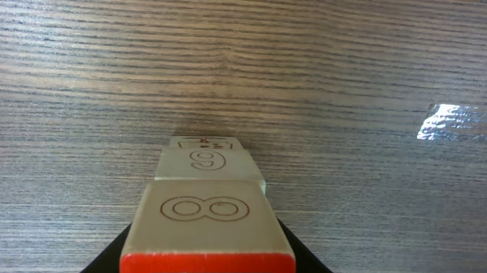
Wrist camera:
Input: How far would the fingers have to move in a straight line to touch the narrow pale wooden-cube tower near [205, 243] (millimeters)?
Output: approx. 34 millimeters
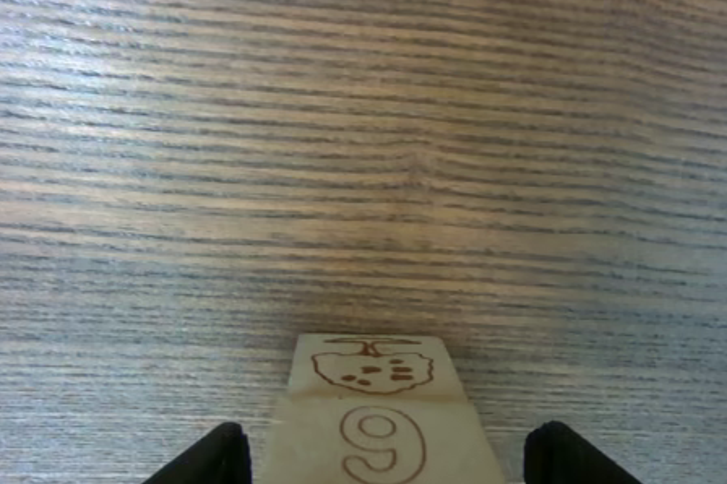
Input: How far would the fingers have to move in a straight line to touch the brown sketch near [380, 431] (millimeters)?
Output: approx. 19 millimeters
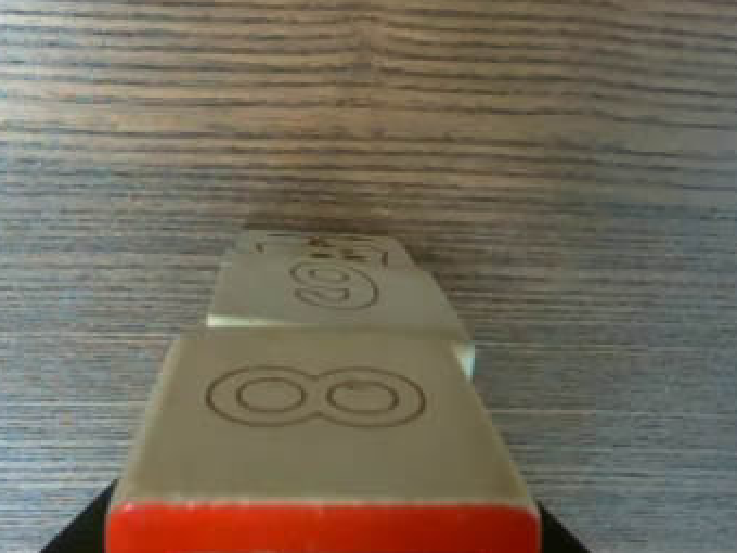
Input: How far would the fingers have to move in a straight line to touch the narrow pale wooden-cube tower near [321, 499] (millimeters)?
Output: approx. 37 millimeters
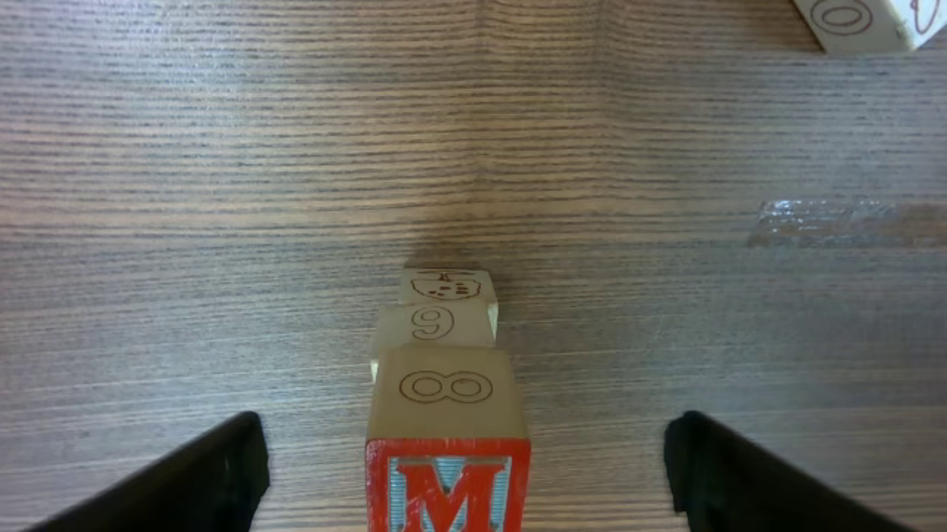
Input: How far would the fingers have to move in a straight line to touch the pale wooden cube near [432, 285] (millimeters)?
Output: approx. 67 millimeters
